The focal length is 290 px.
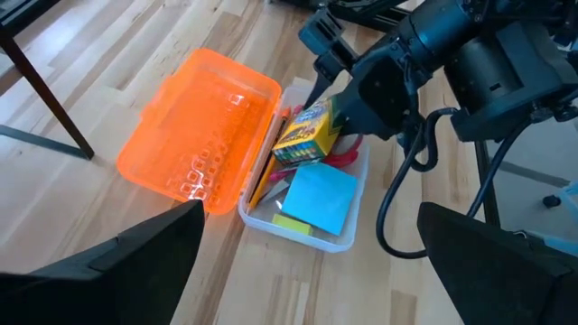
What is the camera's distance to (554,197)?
5.238 ft

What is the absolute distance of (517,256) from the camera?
6.7cm

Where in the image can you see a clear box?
(348,236)

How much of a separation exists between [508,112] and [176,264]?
0.827ft

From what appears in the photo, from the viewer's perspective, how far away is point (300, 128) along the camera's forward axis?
36.8cm

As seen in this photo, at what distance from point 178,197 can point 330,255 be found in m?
0.192

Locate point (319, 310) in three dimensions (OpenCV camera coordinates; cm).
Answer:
(3.0, 15.5, 31.2)

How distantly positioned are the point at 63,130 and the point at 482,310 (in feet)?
1.487

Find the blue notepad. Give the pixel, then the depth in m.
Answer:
(324, 198), 0.357 m

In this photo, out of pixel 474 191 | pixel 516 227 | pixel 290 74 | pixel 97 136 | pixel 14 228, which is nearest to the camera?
pixel 14 228

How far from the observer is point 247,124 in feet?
1.376

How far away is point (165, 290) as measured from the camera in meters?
0.079

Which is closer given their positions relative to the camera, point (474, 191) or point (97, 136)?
point (97, 136)

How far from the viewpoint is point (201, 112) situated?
415 mm

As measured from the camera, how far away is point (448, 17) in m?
0.239

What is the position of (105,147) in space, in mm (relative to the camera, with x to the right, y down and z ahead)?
(-234, -23, 366)

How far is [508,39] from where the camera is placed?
0.724 feet

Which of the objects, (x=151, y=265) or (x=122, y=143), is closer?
(x=151, y=265)

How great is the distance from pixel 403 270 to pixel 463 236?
30.0cm
